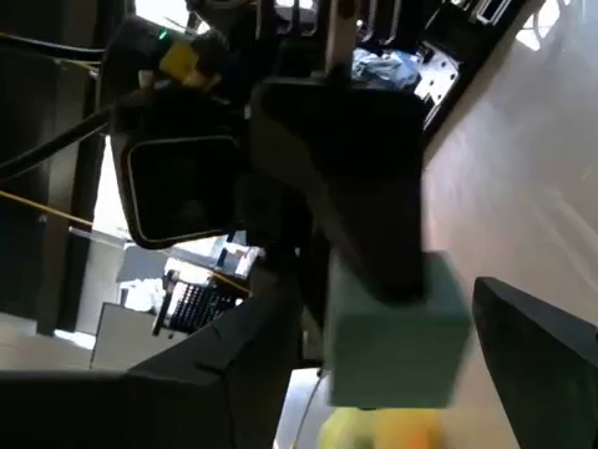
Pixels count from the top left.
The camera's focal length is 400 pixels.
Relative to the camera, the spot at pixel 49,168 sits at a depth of 333 cm.
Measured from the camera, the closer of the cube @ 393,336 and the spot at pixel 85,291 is the cube @ 393,336.
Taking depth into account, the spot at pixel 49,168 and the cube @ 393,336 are 381 cm apart.
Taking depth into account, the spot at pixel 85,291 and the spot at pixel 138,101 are 425 cm apart.
